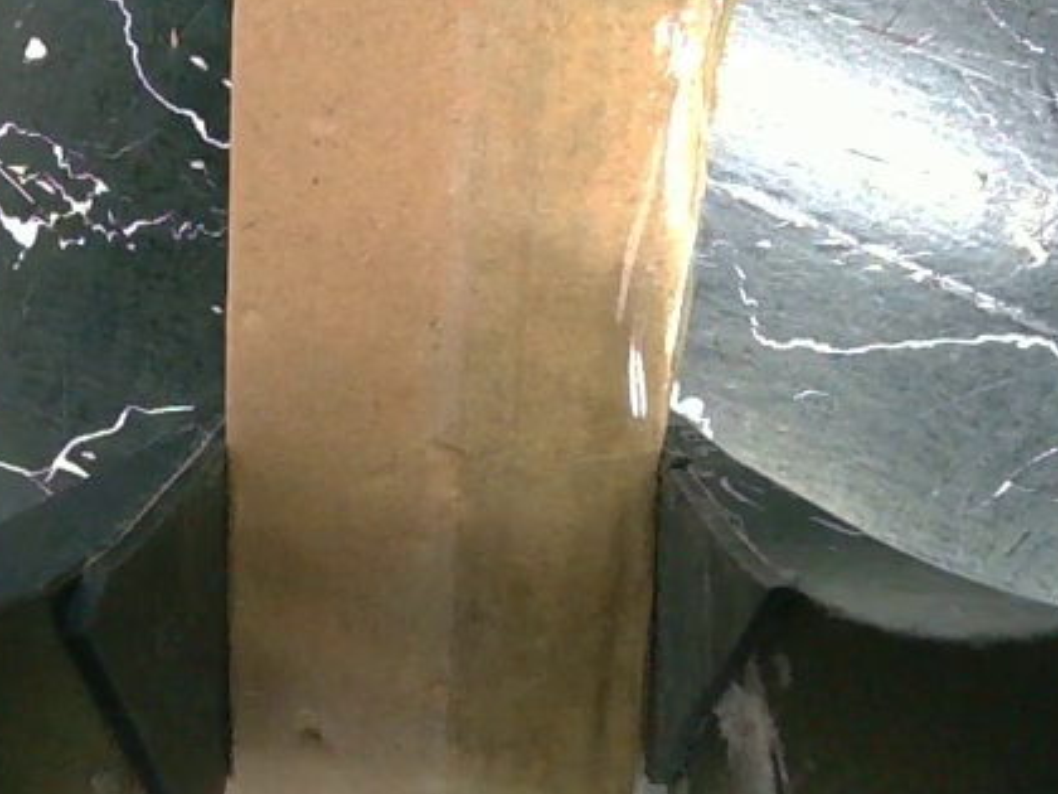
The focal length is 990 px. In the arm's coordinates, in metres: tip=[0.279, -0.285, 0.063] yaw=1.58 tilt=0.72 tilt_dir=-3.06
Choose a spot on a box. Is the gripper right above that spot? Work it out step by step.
Box: at (447, 243)
Spot straight below the gripper: (436, 406)
Offset right in the picture: about 0.003 m
Offset up in the picture: about 0.029 m
Picture right, in the arm's axes = (cos(yaw), sin(yaw)) = (cos(1.58), sin(1.58)) = (-0.009, 1.000)
Picture up, in the arm's axes = (-sin(yaw), cos(yaw)) = (-1.000, -0.009)
Move = offset right * picture right + offset up * picture up = 0.003 * (-0.009, 1.000) + 0.029 * (-1.000, -0.009) = (-0.029, 0.003) m
Target = tip + move = (0.279, -0.285) + (-0.029, 0.003) = (0.250, -0.282) m
Distance to move = sqrt((-0.029)^2 + 0.003^2) = 0.029 m
Lined up (within 0.02 m)? 0.029 >= 0.02, so no
